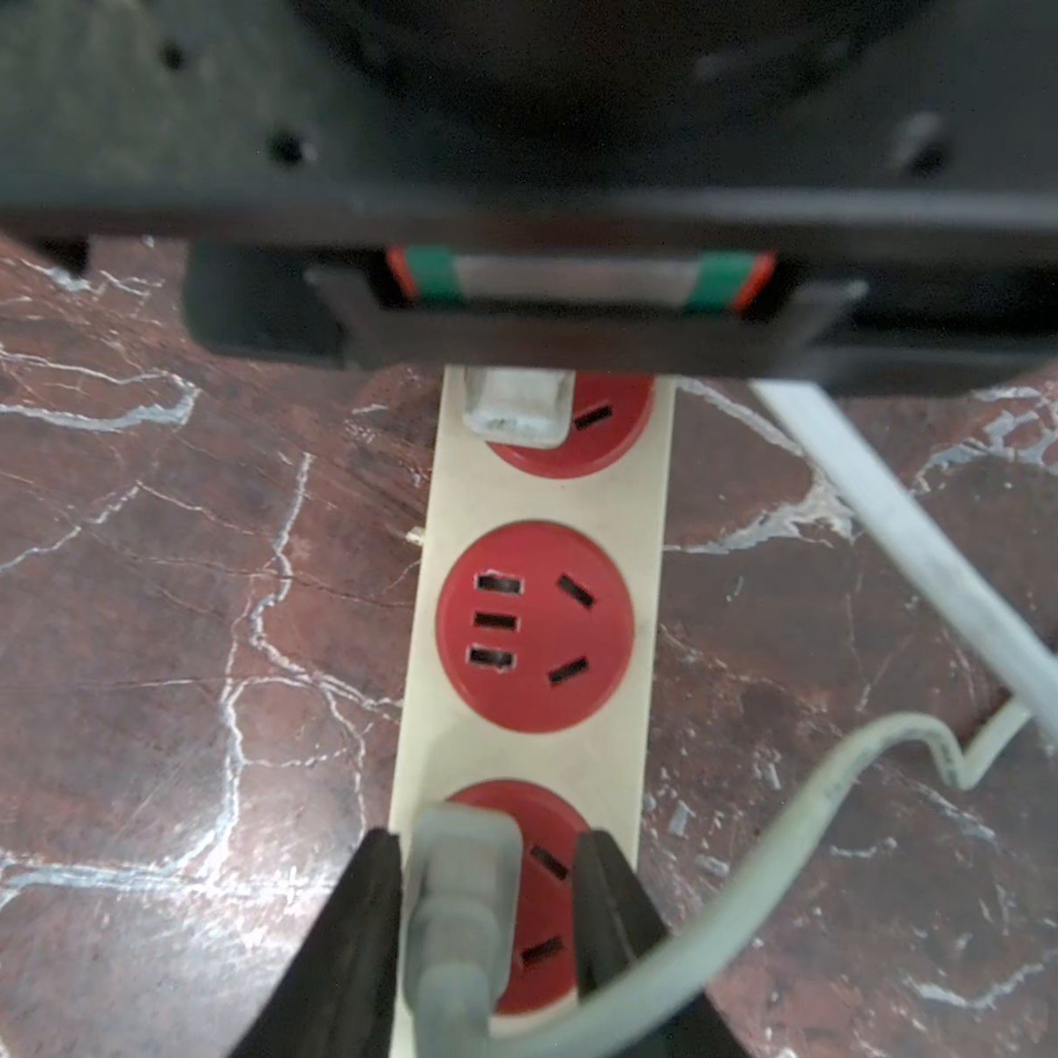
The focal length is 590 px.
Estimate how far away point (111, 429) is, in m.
0.146
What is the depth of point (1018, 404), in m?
0.151
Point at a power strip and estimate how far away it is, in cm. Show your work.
Location: (459, 751)
Endpoints: (415, 607), (655, 627)
Apparent size = √((655 − 415)² + (627 − 607)²) = 241 px
True size ≈ 4.7 cm
Distance from the camera = focal length × true size ÷ apparent size = 590 × 4.7 ÷ 241 = 11.5 cm
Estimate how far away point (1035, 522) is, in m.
0.148
